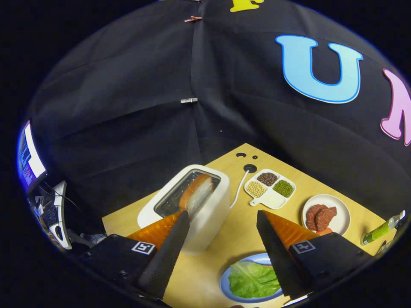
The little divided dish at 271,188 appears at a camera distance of 0.416 metres.
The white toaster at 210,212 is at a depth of 0.227 metres.
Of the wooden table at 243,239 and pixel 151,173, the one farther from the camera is pixel 151,173.
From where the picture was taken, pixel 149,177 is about 0.846 metres away.
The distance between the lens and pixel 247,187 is 0.440 metres.
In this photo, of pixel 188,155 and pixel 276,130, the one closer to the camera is pixel 276,130.
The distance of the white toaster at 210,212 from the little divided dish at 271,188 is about 0.287 metres.
